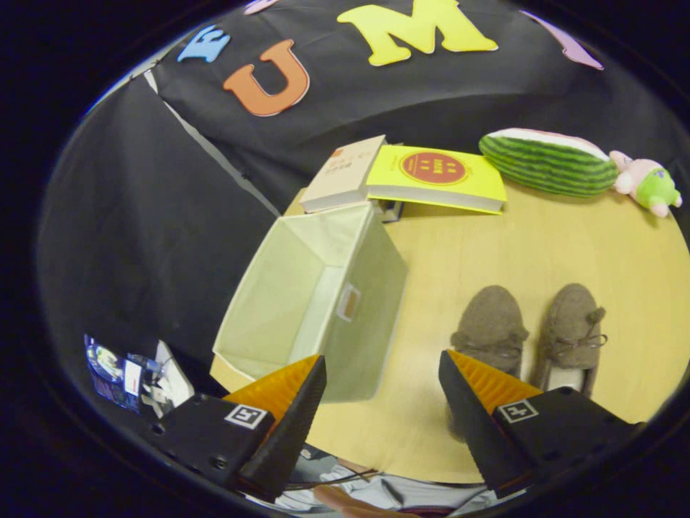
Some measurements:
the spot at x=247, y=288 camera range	33.8 cm
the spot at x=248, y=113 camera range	63.1 cm
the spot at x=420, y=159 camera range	42.4 cm
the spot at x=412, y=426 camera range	21.8 cm
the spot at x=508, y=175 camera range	35.6 cm
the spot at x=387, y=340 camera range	31.2 cm
